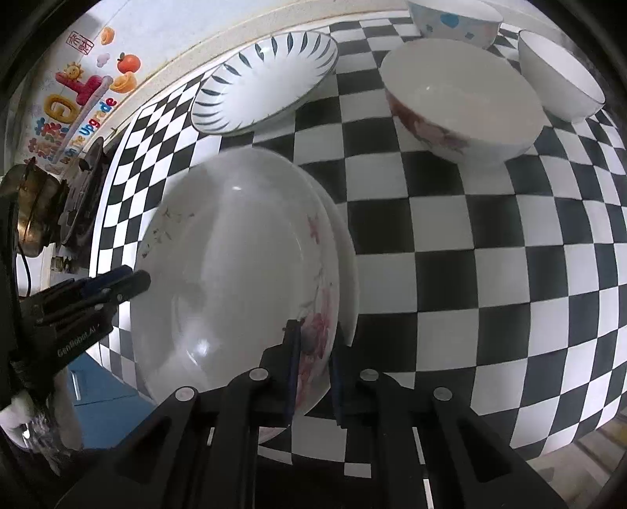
[request] Let me know the depth of the surface at (424, 372).
[reply] 133 mm.
[request] Camera-wise, the surface at (330, 136) or the surface at (467, 298), which is closer?
[reply] The surface at (467, 298).
[request] The surface at (486, 204) is how far from the camera?
[reply] 133 mm.
[request] In this picture, how far from the camera is the surface at (505, 271)?
[reply] 123 mm.
[request] How far from the camera would you say the surface at (207, 385) is?
[reply] 167 mm.
[request] What's the z-distance of the surface at (174, 411) from the camera?
[reply] 54 mm.
[request] In three-dimensional space, how far apart are the surface at (486, 204) and the surface at (505, 271)?
[reply] 48 mm.
